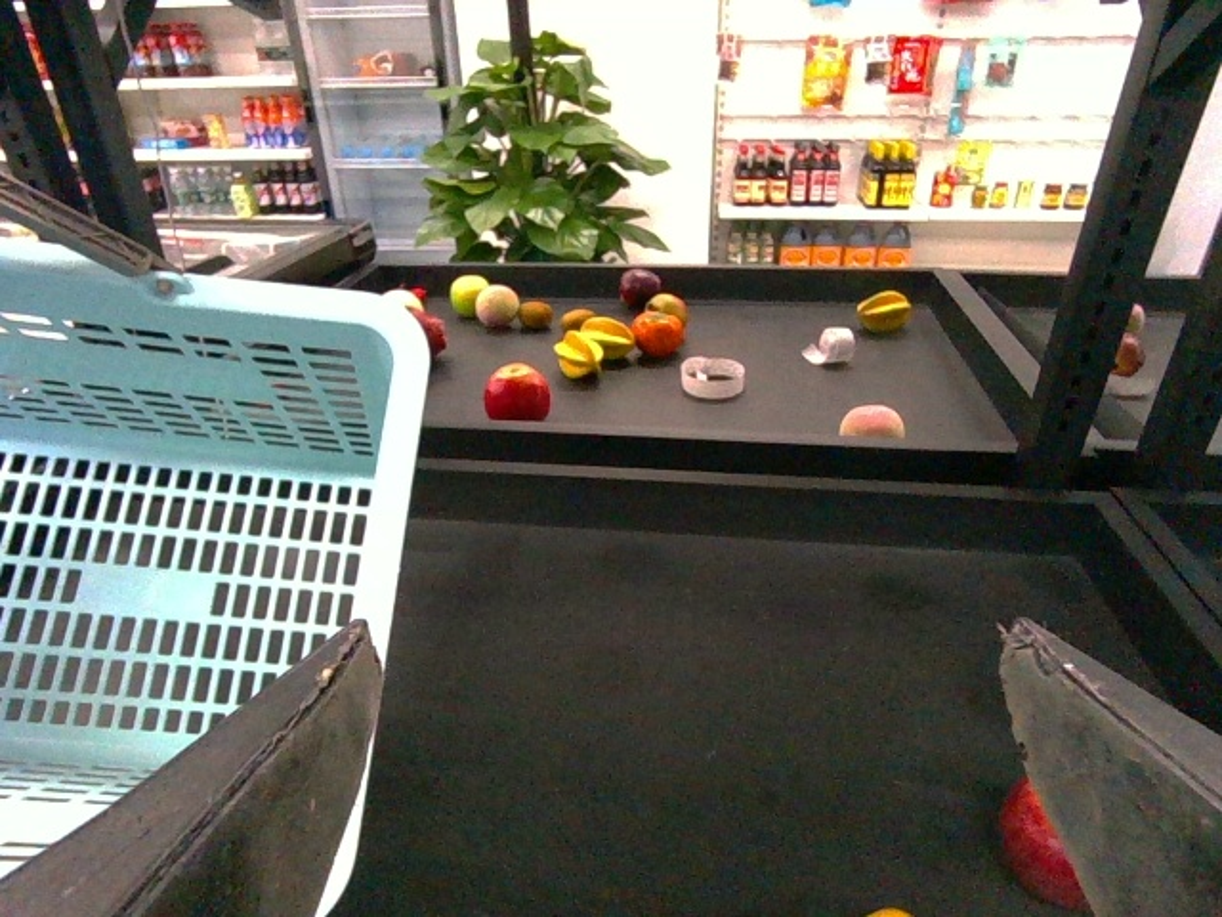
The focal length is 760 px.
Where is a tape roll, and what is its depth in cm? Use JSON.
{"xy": [711, 377], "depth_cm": 117.4}
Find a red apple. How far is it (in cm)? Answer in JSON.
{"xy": [516, 392], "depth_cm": 105.3}
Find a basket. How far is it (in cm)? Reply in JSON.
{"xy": [210, 434], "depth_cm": 47.9}
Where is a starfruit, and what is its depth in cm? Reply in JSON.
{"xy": [579, 354], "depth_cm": 121.3}
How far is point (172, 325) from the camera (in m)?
0.37
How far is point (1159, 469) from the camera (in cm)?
79.1
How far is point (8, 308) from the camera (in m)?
0.36
